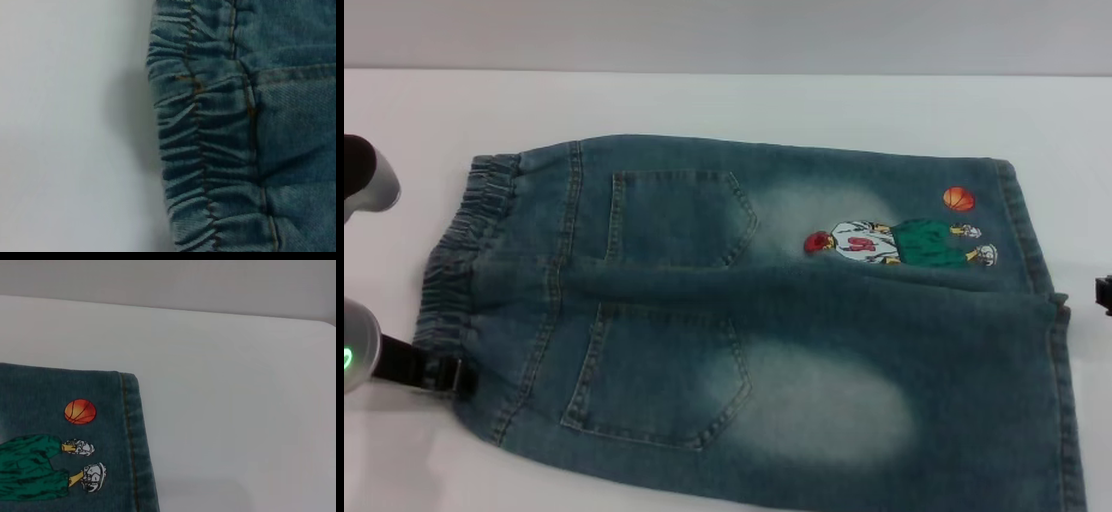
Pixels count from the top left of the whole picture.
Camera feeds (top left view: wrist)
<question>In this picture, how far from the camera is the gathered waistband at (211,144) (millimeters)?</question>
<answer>Roughly 207 millimeters.</answer>
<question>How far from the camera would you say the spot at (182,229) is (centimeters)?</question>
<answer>Roughly 19.5 centimeters.</answer>
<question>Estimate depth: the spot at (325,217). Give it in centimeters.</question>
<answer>The depth is 20.2 centimeters.</answer>
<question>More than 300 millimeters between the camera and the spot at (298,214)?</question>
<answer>nope</answer>
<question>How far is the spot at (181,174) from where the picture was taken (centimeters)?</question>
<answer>Roughly 20.3 centimeters.</answer>
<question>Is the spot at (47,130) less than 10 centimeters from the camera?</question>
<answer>nope</answer>
